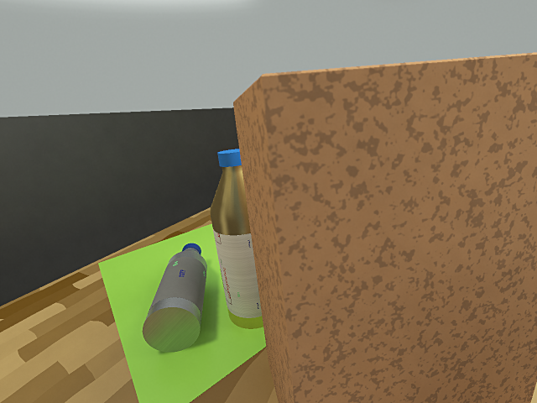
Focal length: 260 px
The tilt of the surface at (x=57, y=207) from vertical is 0 deg.
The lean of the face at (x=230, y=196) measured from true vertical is 27 deg.
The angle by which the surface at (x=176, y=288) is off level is 10 deg.
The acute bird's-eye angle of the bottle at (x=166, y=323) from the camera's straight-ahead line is 7 deg.
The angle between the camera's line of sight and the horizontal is 18 deg.
